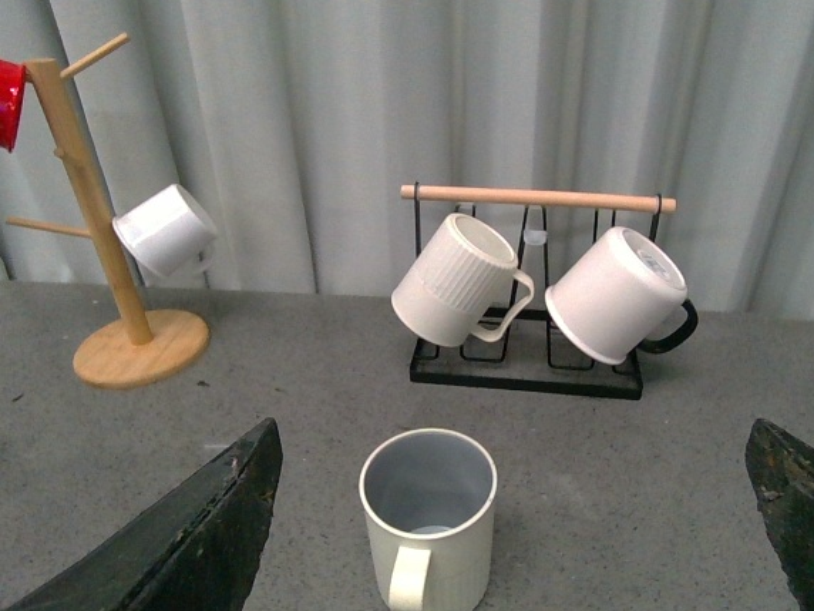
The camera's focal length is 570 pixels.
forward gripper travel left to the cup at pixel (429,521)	203 mm
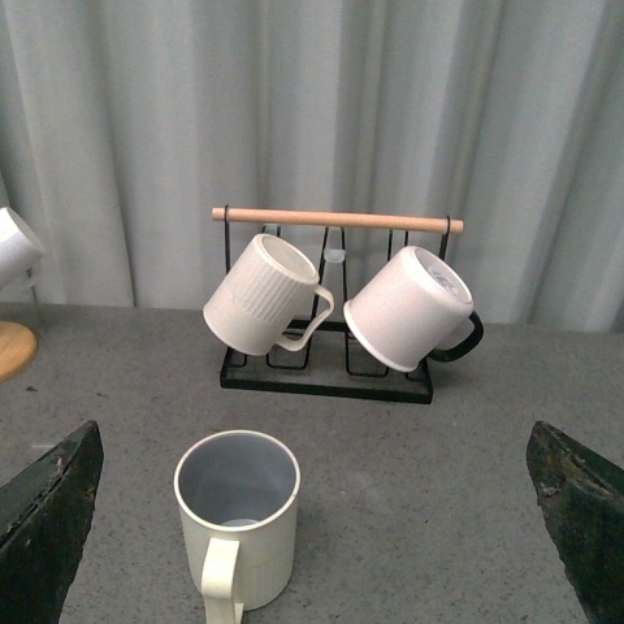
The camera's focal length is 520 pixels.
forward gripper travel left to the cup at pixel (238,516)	203 mm
